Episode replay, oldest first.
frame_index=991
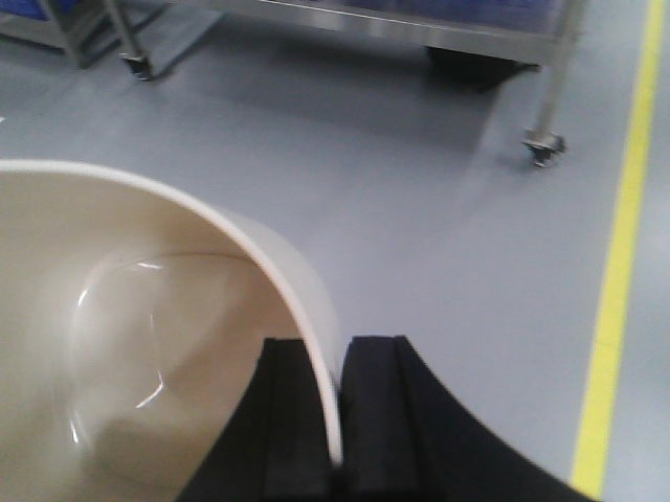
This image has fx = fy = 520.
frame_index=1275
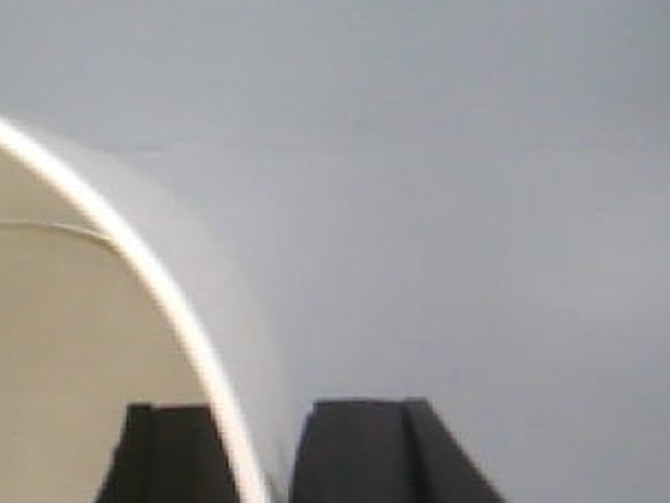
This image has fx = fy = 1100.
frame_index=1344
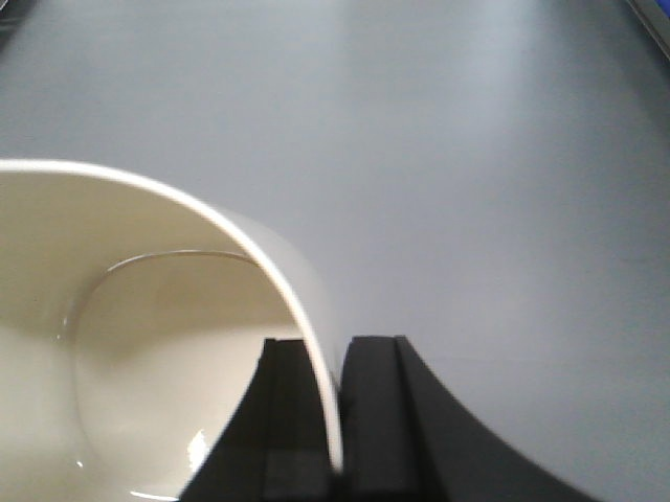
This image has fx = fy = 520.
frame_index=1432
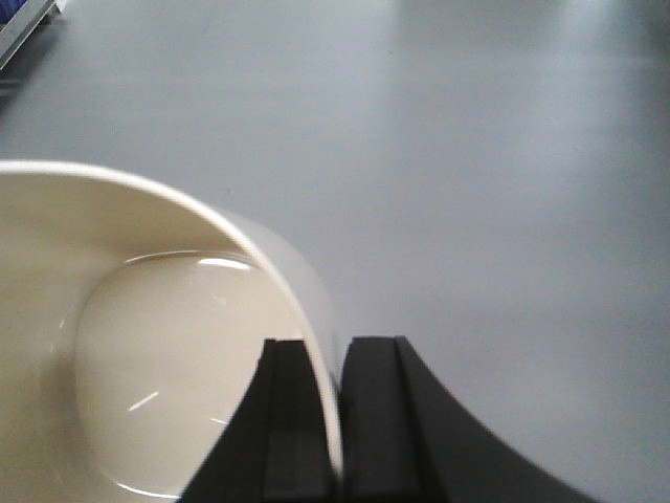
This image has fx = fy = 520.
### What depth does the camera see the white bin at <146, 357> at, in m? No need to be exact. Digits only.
0.19

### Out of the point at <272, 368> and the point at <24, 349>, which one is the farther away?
point at <24, 349>

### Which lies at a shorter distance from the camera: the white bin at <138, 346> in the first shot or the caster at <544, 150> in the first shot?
white bin

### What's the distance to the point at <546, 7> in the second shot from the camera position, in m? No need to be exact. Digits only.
1.56

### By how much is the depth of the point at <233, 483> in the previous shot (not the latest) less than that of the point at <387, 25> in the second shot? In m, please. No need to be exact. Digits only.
1.49

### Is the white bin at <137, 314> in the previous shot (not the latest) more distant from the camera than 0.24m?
no

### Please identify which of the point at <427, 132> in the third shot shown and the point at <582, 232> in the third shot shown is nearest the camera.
point at <582, 232> in the third shot shown

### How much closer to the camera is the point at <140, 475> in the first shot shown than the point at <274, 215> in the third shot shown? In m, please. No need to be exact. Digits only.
1.25

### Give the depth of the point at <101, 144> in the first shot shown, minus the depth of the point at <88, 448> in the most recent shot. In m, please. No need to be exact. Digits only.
1.49

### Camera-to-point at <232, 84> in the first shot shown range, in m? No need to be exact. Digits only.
1.84

